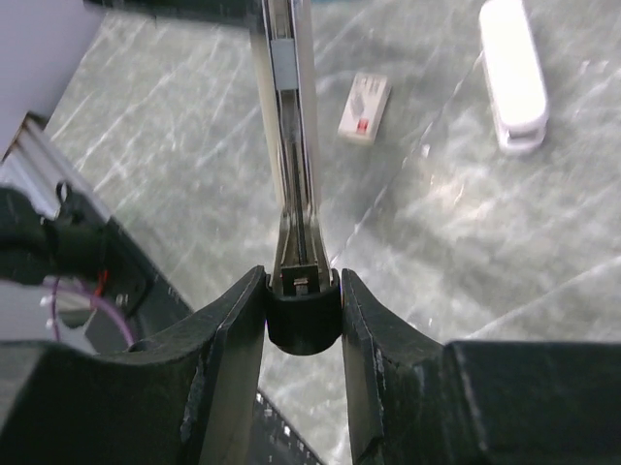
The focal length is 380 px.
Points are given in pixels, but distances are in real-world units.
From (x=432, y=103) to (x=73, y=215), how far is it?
45.0 centimetres

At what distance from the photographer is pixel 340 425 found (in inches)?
12.19

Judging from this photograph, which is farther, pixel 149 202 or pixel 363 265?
pixel 149 202

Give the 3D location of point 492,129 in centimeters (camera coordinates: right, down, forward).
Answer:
(13.4, -7.8, 29.1)

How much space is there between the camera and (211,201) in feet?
1.323

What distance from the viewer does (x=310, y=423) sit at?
32.1 cm

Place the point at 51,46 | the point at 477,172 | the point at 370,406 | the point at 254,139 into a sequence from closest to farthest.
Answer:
1. the point at 370,406
2. the point at 477,172
3. the point at 254,139
4. the point at 51,46

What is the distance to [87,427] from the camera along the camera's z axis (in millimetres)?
42

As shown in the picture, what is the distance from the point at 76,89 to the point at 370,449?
644 millimetres

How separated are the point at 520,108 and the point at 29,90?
661 millimetres

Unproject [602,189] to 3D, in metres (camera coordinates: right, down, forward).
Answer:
(0.192, -0.028, 0.255)

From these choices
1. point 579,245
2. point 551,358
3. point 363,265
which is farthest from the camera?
point 363,265

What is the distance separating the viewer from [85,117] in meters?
0.527

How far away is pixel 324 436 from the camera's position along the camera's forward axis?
31.4cm

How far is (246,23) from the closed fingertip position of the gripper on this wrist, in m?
0.143

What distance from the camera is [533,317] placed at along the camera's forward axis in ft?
0.858

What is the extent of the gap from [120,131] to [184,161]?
5.09 inches

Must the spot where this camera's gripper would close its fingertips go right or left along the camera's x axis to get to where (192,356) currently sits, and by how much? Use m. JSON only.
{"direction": "left", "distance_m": 0.017}

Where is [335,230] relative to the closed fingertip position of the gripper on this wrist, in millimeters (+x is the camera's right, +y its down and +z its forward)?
(21, -19, 187)

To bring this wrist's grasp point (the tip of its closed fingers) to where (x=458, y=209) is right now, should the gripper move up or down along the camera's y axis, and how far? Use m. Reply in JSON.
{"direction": "up", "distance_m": 0.034}

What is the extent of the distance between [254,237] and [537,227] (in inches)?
9.47

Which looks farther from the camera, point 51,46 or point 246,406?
point 51,46

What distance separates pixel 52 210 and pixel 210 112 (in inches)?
11.45

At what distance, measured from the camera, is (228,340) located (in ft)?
0.292

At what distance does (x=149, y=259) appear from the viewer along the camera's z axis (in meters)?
0.432

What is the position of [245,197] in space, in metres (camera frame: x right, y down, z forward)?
(-0.073, -0.033, 0.384)
